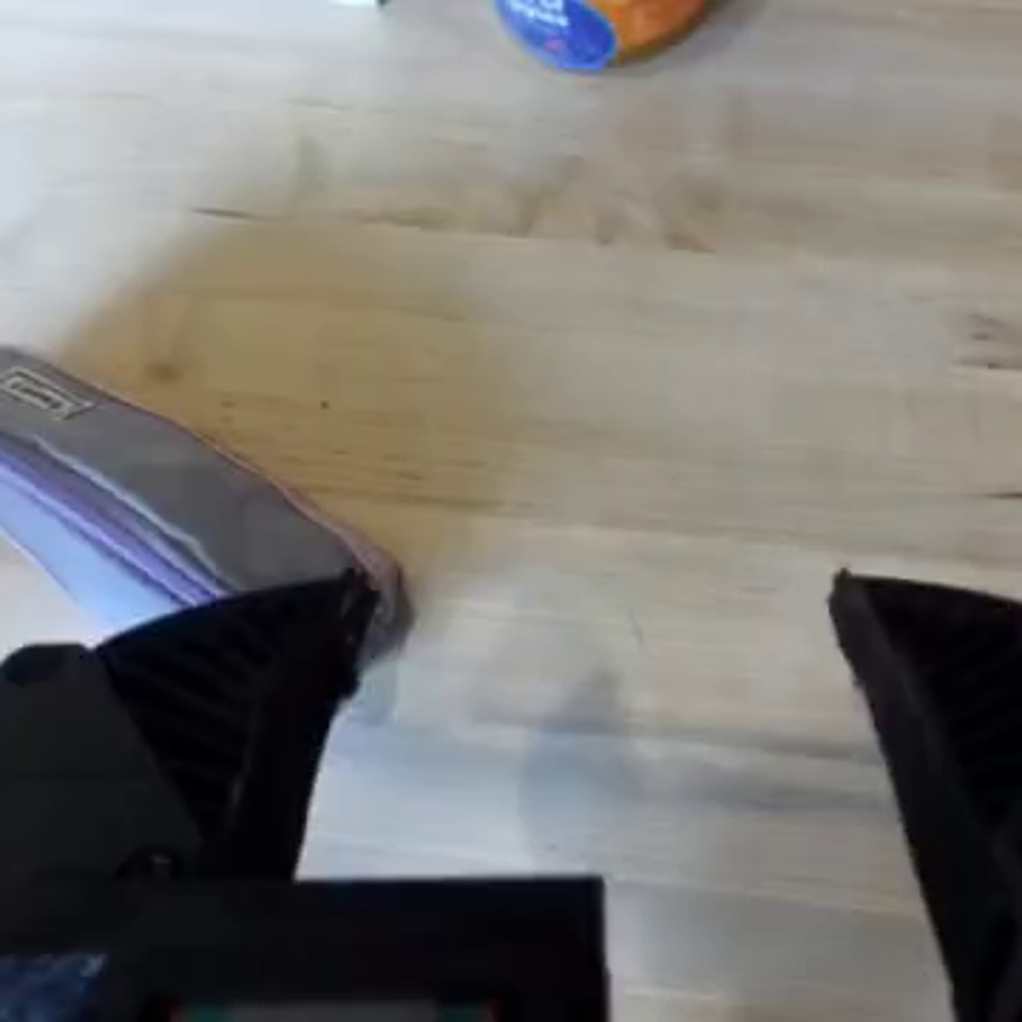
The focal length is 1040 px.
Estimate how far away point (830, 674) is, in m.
0.434
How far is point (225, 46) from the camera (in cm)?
52.7
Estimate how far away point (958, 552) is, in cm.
44.4
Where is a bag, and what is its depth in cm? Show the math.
Pixel: (140, 498)
Edges: (85, 605), (186, 433)
Size in pixels = √((186 - 85)² + (605 - 433)²) = 199 px
Actual size ≈ 7.6 cm
Depth = focal length · actual size / size in pixels = 1040 · 7.6 / 199 = 39.7 cm
